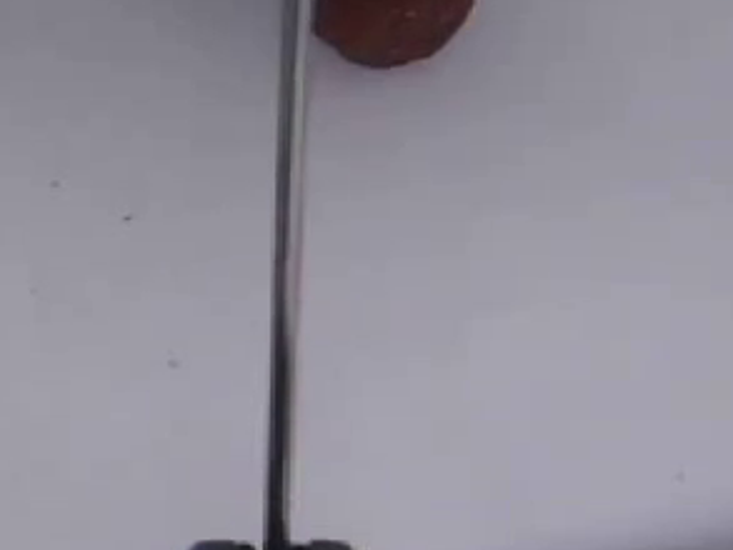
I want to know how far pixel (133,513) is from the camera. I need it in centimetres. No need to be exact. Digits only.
20
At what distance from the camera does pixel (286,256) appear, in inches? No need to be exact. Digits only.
8
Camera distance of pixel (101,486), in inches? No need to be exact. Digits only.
8
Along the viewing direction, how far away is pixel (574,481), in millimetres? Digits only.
195
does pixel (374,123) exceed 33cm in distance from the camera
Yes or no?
no
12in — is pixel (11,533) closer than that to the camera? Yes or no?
yes
